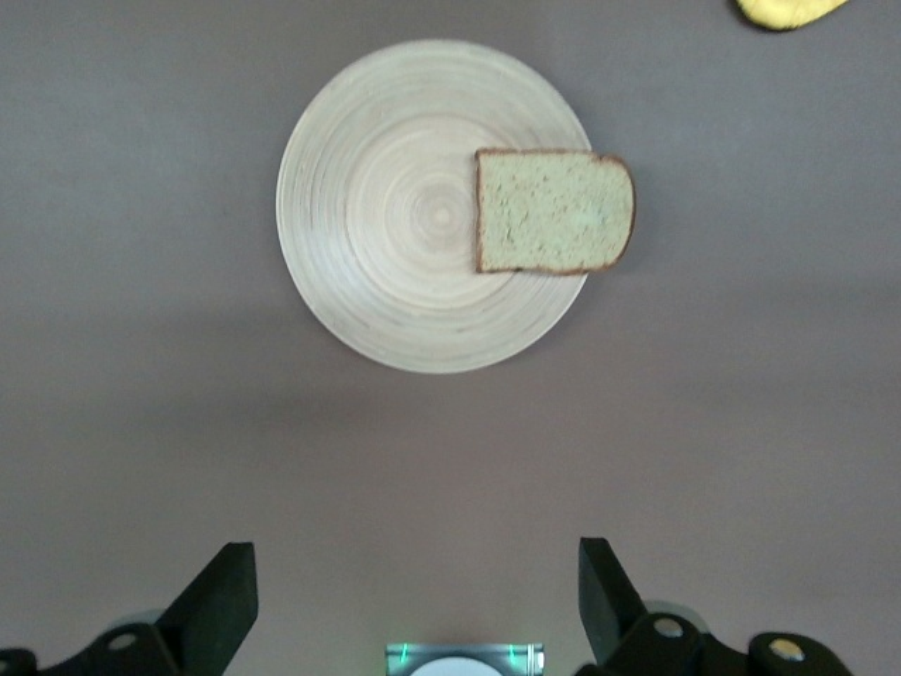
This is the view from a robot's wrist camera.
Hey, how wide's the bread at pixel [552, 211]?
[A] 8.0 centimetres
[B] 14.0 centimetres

B

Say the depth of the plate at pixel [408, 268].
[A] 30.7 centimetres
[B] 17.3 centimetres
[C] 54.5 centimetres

C

